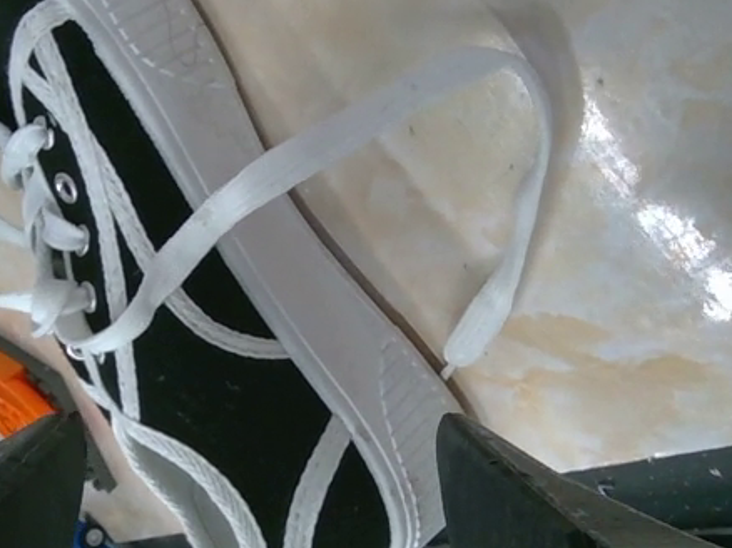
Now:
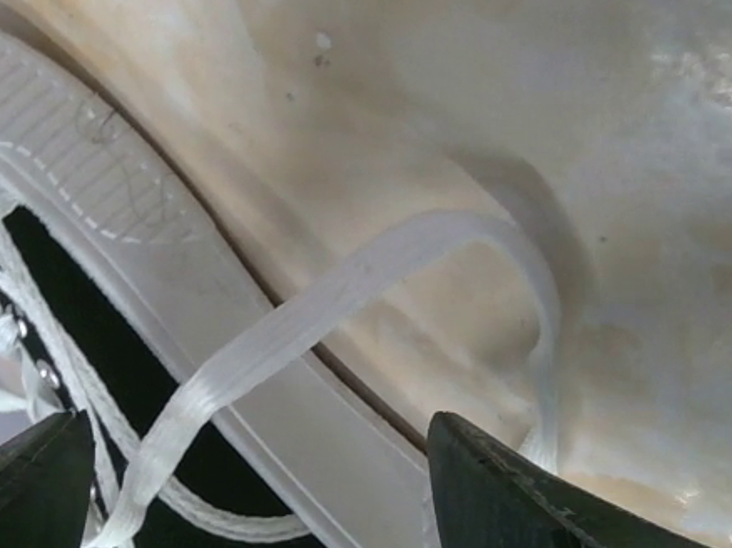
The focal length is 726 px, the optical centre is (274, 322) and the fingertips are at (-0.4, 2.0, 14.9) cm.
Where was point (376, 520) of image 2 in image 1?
[343, 357]
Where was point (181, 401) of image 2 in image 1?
[211, 206]
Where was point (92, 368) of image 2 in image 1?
[119, 179]
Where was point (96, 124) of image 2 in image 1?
out of view
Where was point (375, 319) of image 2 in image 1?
[368, 177]
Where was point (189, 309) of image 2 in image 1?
[207, 145]
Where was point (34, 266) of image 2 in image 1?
[76, 78]
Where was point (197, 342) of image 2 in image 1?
[210, 175]
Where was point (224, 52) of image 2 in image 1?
out of view
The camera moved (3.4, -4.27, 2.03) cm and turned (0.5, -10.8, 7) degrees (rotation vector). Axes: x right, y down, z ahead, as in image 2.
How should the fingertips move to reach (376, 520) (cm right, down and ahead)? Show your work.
Same point in image 1: (343, 357)
Lens distortion: small
With the camera's turn undone = (343, 357) rotated by (-0.5, 10.8, -7) degrees = (489, 347)
Parallax in y = 347 - 520 = -173 px
Pixels from centre = 347 - 322 = 25 px
Depth = (focal length * move down - pixels from centre * move ahead) / parallax = (726 * (-4.27) - 25 * 2.03) / (-173) = (-3100.02 - 50.75) / (-173) = -3150.77 / (-173) = 18.2 cm
Right of the camera = (x - centre x) * depth / focal length = (376 - 274) * 18.2 / 726 = 2.6 cm
Down from the camera = (y - centre y) * depth / focal length = (520 - 322) * 18.2 / 726 = 5.0 cm
From the fingertips = (right, down, depth) - fingertips = (2.6, 5.0, 18.2) - (-0.4, 2.0, 14.9) = (3.0, 3.0, 3.3) cm
Would closing now pinch that exact spot? no
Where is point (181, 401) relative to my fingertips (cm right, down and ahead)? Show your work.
Same point in image 1: (211, 206)
Lens distortion: small
With the camera's turn undone = (211, 206) rotated by (-0.5, 10.8, -7) degrees = (335, 213)
Parallax in y = 213 - 401 = -188 px
Pixels from centre = 213 - 322 = -109 px
Depth = (focal length * move down - pixels from centre * move ahead) / parallax = (726 * (-4.27) - (-109) * 2.03) / (-188) = (-3100.02 - (-221.27)) / (-188) = -2878.75 / (-188) = 15.3 cm
Right of the camera = (x - centre x) * depth / focal length = (181 - 274) * 15.3 / 726 = -2.0 cm
Down from the camera = (y - centre y) * depth / focal length = (401 - 322) * 15.3 / 726 = 1.7 cm
From the fingertips = (right, down, depth) - fingertips = (-2.0, 1.7, 15.3) - (-0.4, 2.0, 14.9) = (-1.6, -0.3, 0.4) cm
Would closing now pinch that exact spot? maybe
